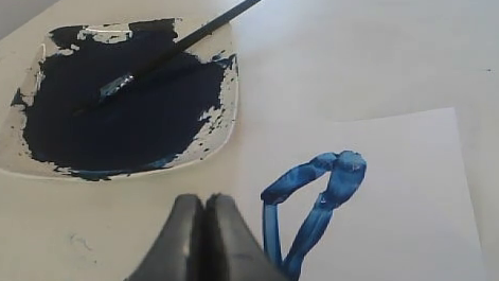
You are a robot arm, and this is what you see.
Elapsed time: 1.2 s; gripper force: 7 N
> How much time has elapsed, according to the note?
1.2 s
> State the lateral offset of the paint dish at (13, 155) with respect to the gripper tips. Measure in cm.
Roughly 17.1 cm to the left.
> How far forward of the tool tip is the paint dish at (13, 155), along the tool axis (cm)?
Approximately 33.2 cm.
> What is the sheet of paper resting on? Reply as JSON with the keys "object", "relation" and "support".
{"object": "sheet of paper", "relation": "on", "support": "table"}
> The gripper needs to line up with the spot at (314, 207); what side-to-side move does that take (cm)?
9.3 cm to the right, more or less.
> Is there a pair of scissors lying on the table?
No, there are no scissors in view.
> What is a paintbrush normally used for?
Applying paint
> Side offset from my fingertips to the white paper at (399, 266) (cm)?
14.2 cm to the right, roughly.
